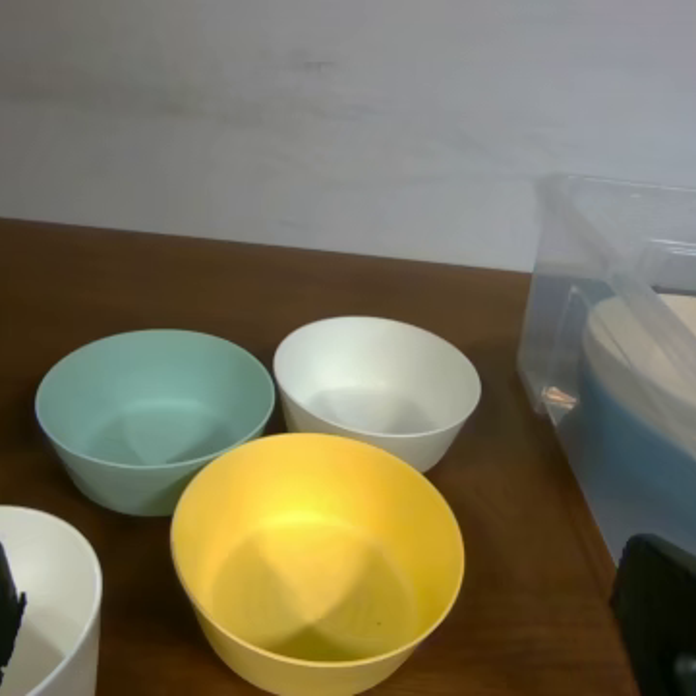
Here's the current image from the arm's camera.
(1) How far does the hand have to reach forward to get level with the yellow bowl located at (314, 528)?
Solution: Around 17 cm.
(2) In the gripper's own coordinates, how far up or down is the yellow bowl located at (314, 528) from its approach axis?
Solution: Down: 14 cm.
